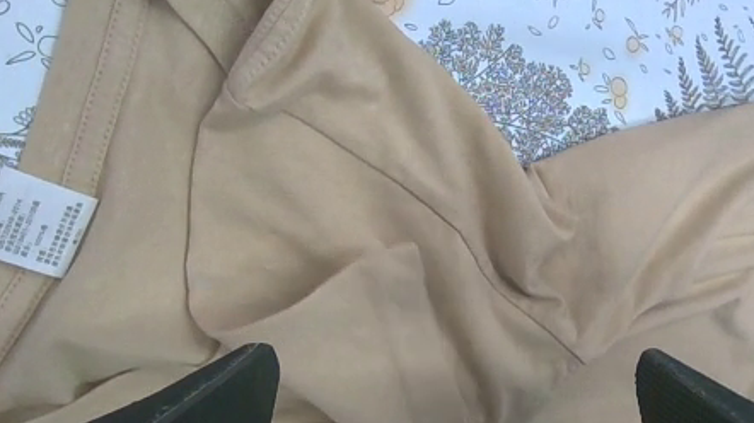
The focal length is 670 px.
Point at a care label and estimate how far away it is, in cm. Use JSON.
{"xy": [31, 229], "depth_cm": 22.7}
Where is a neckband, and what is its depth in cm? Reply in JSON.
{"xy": [266, 45], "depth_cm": 24.8}
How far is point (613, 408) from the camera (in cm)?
38.5
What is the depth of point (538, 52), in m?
0.33
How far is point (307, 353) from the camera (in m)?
0.27
